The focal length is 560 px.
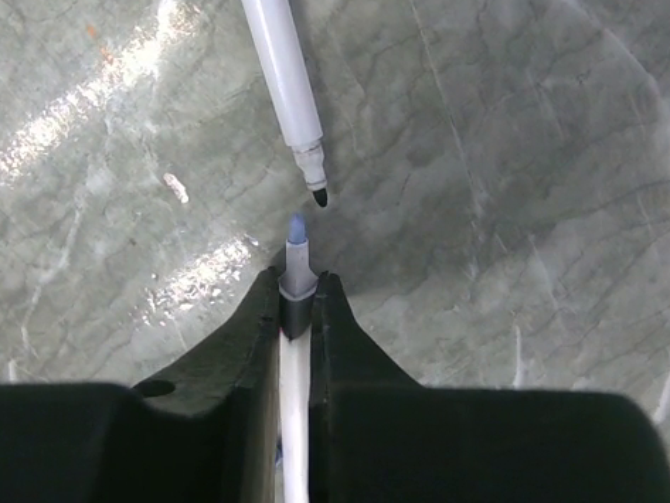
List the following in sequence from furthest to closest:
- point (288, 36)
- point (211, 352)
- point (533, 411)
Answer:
point (288, 36)
point (211, 352)
point (533, 411)

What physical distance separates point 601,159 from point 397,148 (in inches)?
1.92

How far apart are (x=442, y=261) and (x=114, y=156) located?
0.09m

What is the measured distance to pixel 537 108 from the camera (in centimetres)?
12.7

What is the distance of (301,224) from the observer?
0.14 metres

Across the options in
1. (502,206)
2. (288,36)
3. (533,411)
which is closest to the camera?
(533,411)

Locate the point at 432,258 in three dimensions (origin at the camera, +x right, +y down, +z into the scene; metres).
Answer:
(0.026, 0.002, 0.147)

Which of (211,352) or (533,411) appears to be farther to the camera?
(211,352)

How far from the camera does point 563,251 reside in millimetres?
145

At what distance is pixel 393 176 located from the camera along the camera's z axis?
0.14m

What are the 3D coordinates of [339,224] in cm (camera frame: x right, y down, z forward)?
(0.1, -0.7, 14.3)

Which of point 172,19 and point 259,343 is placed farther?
point 172,19

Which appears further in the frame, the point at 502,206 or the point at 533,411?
the point at 502,206

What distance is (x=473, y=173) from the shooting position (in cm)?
13.5

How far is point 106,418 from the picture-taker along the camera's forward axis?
33 millimetres

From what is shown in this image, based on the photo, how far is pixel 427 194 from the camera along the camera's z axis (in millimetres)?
138

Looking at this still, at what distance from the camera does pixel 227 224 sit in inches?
5.68

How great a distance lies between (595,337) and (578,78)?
74mm

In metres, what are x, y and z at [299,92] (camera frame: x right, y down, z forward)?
(-0.008, -0.035, 0.120)

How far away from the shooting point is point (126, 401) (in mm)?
35

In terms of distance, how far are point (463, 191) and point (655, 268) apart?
0.06 meters

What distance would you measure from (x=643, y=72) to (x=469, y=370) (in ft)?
0.30

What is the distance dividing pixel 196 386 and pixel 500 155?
91 mm
